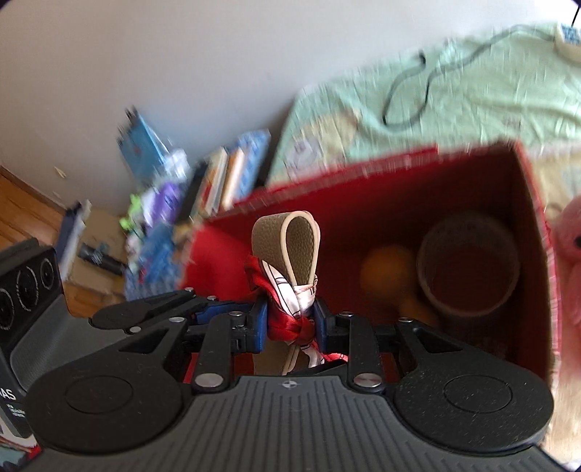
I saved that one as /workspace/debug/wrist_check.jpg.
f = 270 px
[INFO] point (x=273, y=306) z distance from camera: 4.5 in.
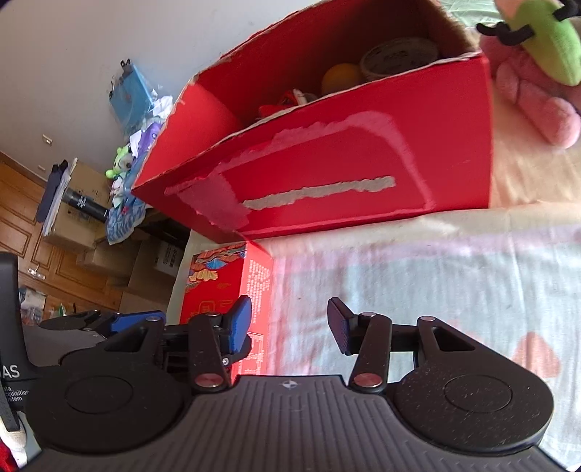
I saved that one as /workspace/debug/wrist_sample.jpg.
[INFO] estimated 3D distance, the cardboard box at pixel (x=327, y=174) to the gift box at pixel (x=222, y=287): 4.4 in.
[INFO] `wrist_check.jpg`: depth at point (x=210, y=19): 13.7 in.
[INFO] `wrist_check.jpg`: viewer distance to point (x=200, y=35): 15.1 in.
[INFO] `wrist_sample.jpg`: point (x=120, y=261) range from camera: 36.9 in.
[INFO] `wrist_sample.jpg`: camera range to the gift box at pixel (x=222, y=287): 7.7 in.
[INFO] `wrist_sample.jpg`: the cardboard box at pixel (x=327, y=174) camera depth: 5.9 in.
